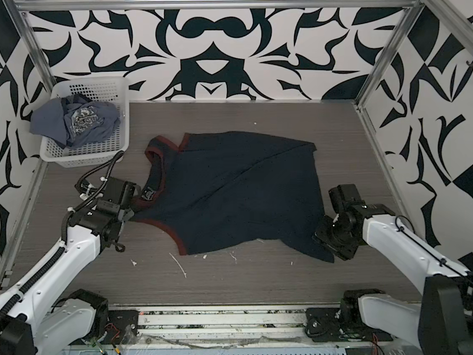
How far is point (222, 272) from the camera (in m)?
0.84
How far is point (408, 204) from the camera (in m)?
1.01
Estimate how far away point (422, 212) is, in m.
0.95
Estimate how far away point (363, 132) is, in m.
1.17
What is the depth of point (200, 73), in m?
1.18
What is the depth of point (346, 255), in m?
0.77
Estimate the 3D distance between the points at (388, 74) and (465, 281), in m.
0.85
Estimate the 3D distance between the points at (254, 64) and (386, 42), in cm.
44.2
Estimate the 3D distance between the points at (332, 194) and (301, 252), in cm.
20.5
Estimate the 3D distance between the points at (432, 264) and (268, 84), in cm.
85.1
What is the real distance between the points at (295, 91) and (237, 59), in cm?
27.7
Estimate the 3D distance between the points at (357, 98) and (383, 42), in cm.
25.5
